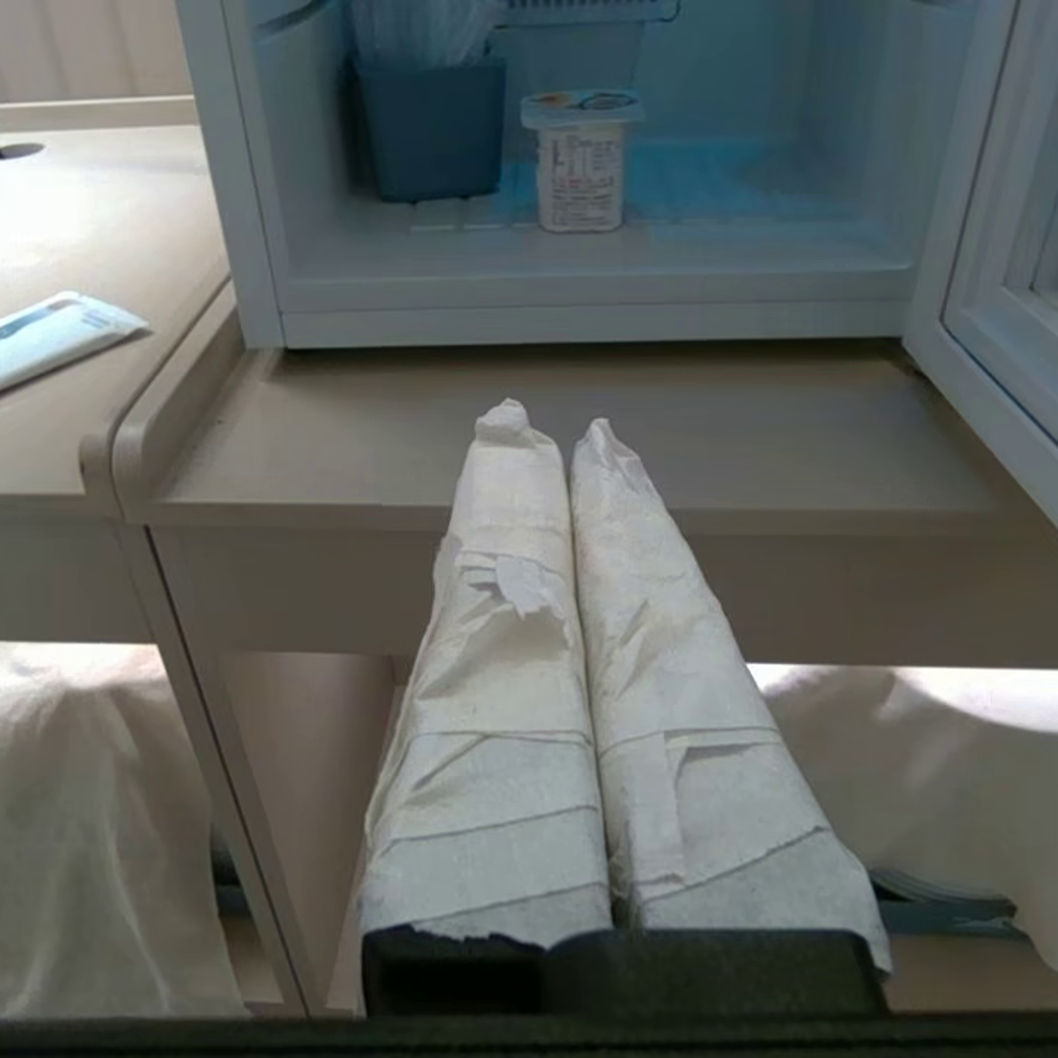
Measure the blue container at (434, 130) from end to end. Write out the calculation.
True size ~ 8.1 cm
Endpoints: (364, 134), (502, 127)
Apparent size = sqrt((502 - 364)**2 + (134 - 127)**2) = 138 px
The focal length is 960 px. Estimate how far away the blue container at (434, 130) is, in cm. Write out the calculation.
Distance = focal length * true size / apparent size = 960 * 8.1 / 138 = 56.3 cm
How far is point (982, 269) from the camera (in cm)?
41.4
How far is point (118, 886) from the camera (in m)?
0.752
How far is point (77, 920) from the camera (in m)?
0.769
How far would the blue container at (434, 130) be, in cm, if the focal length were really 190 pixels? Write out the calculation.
Distance = focal length * true size / apparent size = 190 * 8.1 / 138 = 11.2 cm
